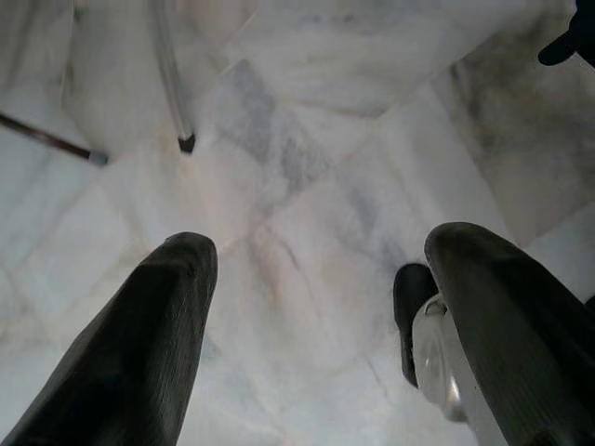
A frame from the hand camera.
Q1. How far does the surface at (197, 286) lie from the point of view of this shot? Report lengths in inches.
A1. 3.2 inches

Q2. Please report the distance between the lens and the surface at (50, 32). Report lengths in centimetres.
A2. 81.2 centimetres

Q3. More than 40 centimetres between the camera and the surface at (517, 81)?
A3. yes

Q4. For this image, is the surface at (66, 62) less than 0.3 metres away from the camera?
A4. no

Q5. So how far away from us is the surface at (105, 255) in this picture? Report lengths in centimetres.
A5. 69.6 centimetres

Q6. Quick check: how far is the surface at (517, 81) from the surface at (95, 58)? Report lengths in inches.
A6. 31.2 inches

